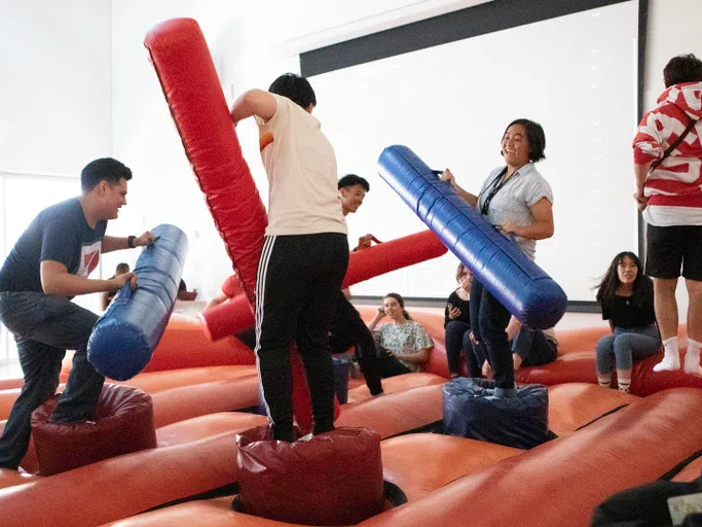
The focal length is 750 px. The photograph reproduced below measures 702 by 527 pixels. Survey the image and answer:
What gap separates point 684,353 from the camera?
406 cm

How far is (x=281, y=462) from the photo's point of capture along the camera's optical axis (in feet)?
7.27

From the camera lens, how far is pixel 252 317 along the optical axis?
3.46 m

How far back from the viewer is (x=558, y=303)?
8.68 ft

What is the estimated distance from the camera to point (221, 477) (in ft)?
8.61

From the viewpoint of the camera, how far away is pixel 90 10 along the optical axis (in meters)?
8.85

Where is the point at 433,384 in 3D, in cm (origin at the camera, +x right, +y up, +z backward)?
(47, -69, -432)

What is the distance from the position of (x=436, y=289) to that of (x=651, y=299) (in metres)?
2.13

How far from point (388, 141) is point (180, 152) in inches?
109

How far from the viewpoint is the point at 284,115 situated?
96.0 inches

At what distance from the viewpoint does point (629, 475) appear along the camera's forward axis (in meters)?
2.55

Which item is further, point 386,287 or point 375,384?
point 386,287

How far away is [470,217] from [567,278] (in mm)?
2707

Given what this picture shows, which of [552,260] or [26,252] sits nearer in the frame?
[26,252]

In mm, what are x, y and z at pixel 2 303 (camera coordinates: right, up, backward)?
(-1330, -151, -2836)

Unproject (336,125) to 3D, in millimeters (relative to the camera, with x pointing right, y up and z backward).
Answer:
(-134, 1278, -6968)

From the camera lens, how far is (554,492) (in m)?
2.26

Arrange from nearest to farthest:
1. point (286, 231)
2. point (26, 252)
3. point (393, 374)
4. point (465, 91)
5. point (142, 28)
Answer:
point (286, 231)
point (26, 252)
point (393, 374)
point (465, 91)
point (142, 28)

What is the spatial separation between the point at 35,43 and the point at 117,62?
1.03 metres

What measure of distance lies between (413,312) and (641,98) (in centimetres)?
210

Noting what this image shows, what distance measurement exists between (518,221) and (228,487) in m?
1.57

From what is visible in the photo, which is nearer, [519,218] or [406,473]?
[406,473]

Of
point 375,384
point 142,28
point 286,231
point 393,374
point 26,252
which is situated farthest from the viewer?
point 142,28
